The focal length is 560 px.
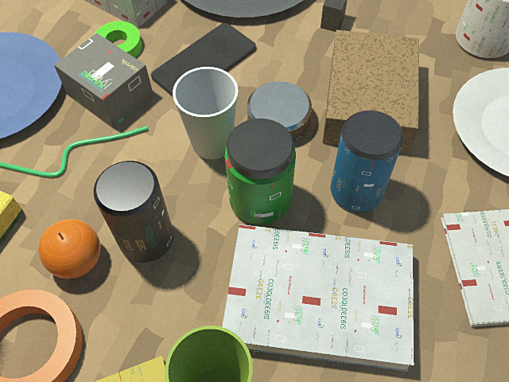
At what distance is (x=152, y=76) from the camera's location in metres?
0.790

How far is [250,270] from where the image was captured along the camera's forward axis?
2.024 feet

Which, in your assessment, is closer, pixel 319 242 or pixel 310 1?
pixel 319 242

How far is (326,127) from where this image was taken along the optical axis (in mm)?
706

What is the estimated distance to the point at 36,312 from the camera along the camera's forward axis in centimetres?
62.0

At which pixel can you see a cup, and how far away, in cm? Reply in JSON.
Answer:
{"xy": [207, 99], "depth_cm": 70.8}

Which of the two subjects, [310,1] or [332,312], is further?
[310,1]

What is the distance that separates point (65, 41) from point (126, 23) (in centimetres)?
9.8

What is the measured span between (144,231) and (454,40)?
54.9 centimetres

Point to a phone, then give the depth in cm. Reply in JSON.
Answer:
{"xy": [206, 52], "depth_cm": 81.0}

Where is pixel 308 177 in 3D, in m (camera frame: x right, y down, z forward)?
(0.068, -0.017, 0.709)

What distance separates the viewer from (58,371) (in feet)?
1.859

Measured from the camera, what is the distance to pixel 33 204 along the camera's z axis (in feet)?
2.278

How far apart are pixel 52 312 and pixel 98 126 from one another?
0.269 meters

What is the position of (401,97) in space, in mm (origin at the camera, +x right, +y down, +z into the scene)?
(185, -118, 704)

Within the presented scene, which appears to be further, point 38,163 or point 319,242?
point 38,163

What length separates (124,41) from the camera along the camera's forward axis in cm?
83.5

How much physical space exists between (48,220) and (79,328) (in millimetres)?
150

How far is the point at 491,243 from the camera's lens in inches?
25.51
